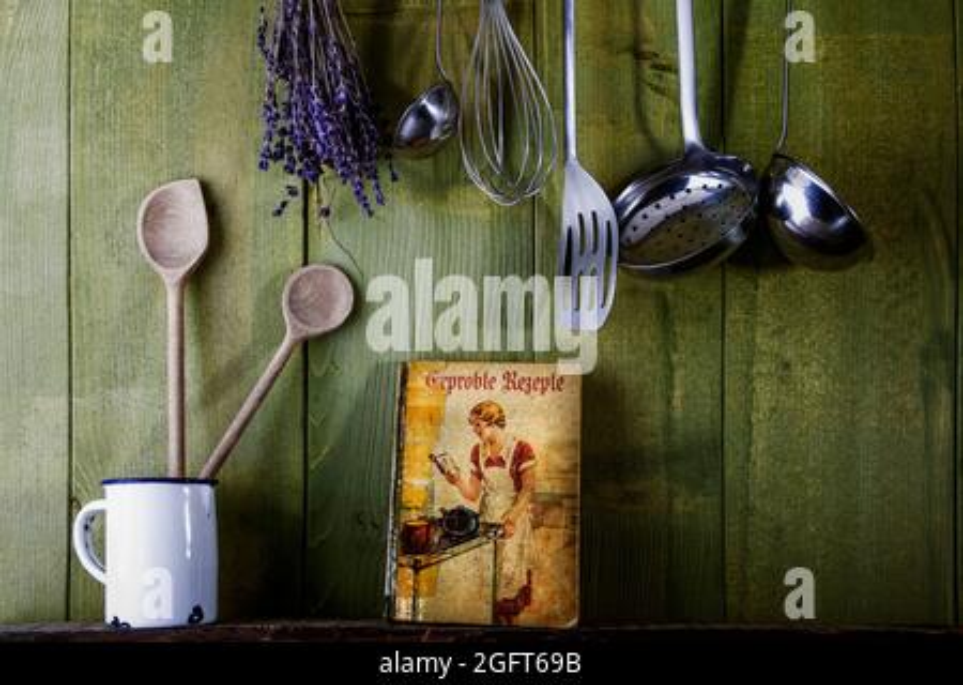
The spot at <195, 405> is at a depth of 155.0 cm.
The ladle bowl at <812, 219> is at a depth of 148.6 cm.
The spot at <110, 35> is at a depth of 157.1 cm.
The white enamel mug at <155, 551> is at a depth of 142.1 cm.
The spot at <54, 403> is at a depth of 155.4 cm.
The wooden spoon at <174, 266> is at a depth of 153.8 cm.
